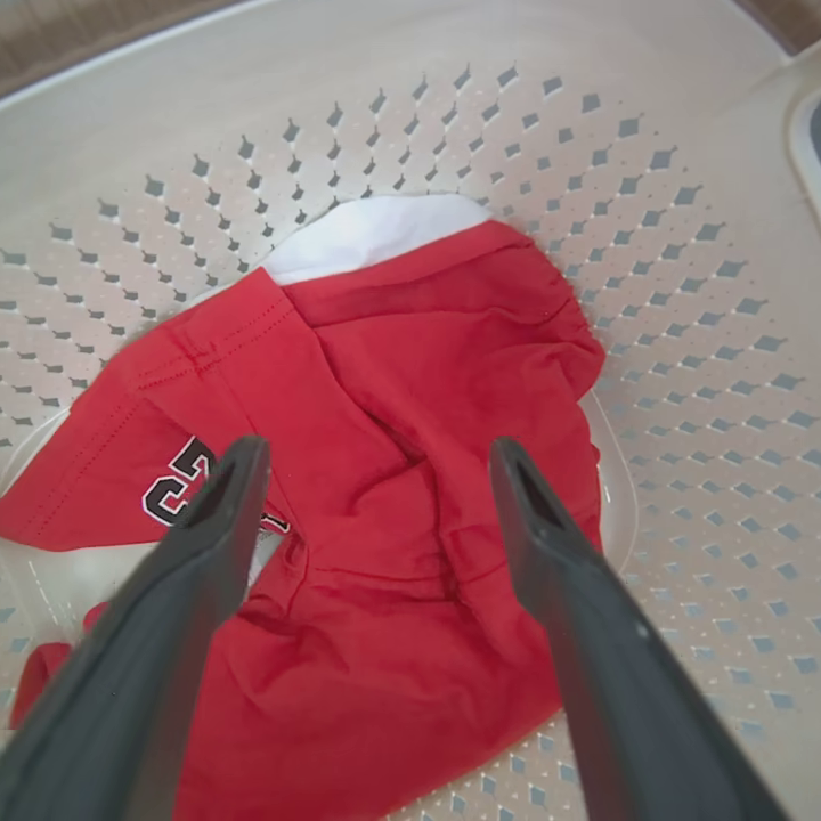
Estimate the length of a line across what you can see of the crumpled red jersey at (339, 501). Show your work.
Actual size ~ 18.3 cm
Endpoints: (206, 301), (505, 750)
Size in the image = sqrt((505 - 206)**2 + (750 - 301)**2) = 539 px
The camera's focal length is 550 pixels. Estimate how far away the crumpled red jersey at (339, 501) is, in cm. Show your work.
Depth = focal length * actual size / size in the image = 550 * 18.3 / 539 = 18.7 cm
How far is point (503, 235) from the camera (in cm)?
19.8
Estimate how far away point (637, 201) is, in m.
0.160
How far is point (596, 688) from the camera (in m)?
0.065
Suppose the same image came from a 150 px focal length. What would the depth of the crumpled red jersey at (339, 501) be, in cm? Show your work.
Depth = focal length * actual size / size in the image = 150 * 18.3 / 539 = 5.1 cm
